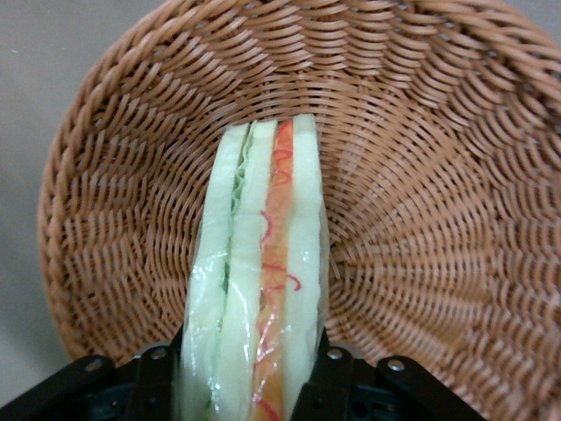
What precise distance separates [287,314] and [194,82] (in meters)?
0.132

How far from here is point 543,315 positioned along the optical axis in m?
0.175

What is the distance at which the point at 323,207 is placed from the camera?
0.466ft

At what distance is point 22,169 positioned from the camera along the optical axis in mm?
237

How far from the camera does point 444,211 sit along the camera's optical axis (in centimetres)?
18.9

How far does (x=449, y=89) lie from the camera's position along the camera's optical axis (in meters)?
0.167

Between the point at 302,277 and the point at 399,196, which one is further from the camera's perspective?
the point at 399,196

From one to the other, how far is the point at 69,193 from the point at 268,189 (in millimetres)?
117

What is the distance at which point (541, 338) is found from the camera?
17.6cm

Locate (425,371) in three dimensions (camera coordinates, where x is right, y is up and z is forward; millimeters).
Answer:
(44, -48, 104)

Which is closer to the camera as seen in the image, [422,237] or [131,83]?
[131,83]

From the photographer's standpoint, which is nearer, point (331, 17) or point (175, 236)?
point (331, 17)

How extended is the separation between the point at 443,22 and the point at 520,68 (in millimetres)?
36

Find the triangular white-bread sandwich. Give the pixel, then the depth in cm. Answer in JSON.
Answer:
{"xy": [260, 281], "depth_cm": 12.2}

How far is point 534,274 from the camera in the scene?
178 mm

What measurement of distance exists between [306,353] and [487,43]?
5.58 inches

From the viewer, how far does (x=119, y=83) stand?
16.5 centimetres

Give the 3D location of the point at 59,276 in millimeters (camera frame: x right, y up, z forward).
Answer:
(-125, -34, 188)
